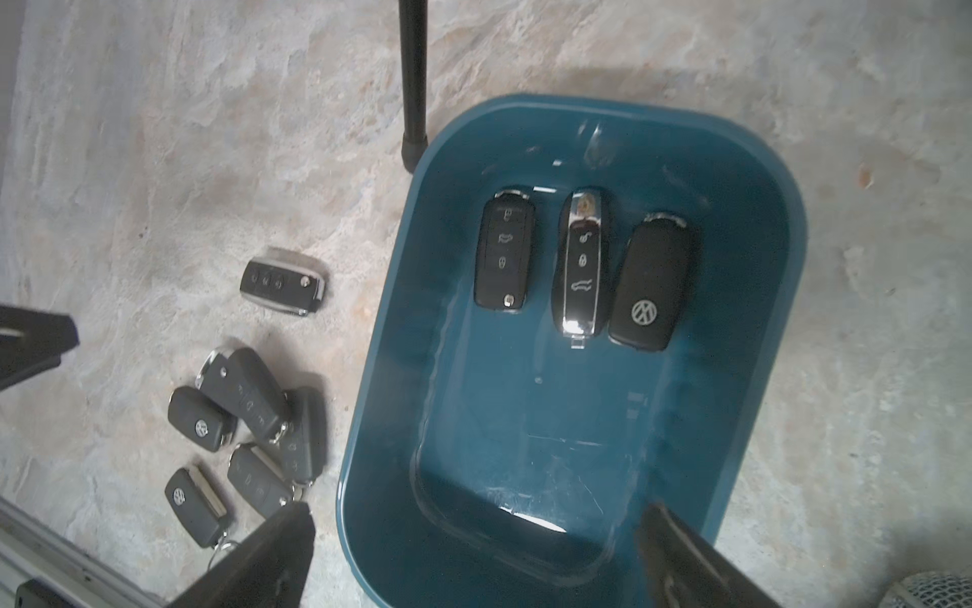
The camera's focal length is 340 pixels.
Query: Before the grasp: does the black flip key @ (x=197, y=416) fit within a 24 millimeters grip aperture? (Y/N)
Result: N
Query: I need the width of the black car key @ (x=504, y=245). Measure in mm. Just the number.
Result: 32
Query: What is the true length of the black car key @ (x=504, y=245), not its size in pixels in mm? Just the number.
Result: 70
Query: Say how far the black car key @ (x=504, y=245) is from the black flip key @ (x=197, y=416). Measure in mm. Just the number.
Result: 293
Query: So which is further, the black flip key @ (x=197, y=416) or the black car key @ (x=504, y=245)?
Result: black flip key
